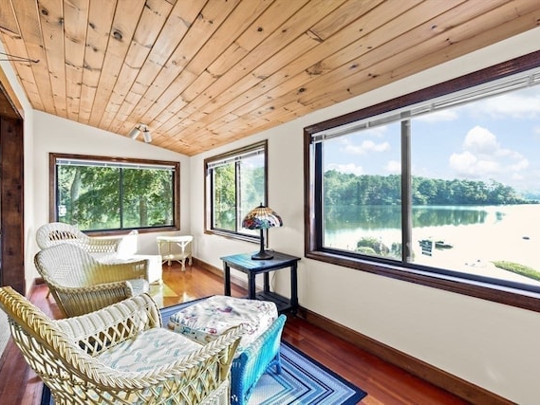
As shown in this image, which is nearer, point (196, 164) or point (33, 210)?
point (33, 210)

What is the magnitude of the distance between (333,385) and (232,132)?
2889mm

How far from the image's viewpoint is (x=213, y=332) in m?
1.76

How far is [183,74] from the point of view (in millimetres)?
2314

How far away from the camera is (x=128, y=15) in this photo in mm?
1711

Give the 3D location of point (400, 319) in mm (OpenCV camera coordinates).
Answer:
(931, 828, 2025)

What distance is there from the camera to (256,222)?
2774mm

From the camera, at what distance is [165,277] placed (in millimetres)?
4478

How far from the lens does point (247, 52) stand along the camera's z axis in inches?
74.7

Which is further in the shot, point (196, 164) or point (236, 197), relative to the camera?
point (196, 164)

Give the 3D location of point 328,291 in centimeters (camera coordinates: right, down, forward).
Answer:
(53, 80, 259)

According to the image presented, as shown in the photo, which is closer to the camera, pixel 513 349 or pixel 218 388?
pixel 218 388

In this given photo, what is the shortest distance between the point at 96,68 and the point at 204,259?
3313 millimetres

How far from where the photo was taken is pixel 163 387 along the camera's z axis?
40.9 inches

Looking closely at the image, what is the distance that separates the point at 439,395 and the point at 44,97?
15.6ft

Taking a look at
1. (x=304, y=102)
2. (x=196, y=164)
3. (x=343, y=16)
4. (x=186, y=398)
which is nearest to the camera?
(x=186, y=398)

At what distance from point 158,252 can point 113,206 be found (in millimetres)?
1094

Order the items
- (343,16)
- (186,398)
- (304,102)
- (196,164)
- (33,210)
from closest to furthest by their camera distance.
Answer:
1. (186,398)
2. (343,16)
3. (304,102)
4. (33,210)
5. (196,164)

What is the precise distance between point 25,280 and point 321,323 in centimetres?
316

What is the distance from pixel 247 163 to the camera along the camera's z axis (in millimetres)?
4054

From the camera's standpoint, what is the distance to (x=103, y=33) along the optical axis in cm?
194

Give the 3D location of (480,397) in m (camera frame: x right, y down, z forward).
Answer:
(1.20, 1.12, 1.62)

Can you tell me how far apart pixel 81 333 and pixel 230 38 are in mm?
1783
